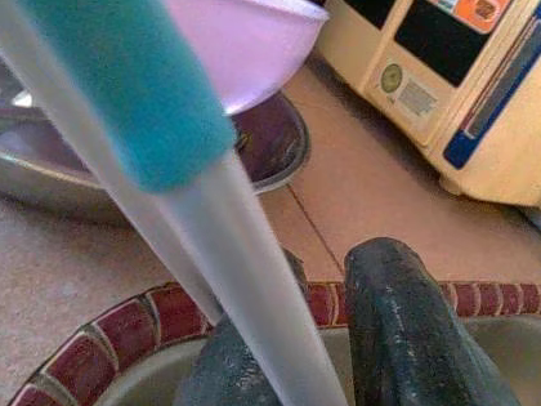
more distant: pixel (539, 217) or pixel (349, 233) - Pixel (539, 217).
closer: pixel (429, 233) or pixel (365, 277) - Pixel (365, 277).
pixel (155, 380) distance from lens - 0.16 m.
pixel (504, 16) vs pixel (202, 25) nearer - Pixel (202, 25).
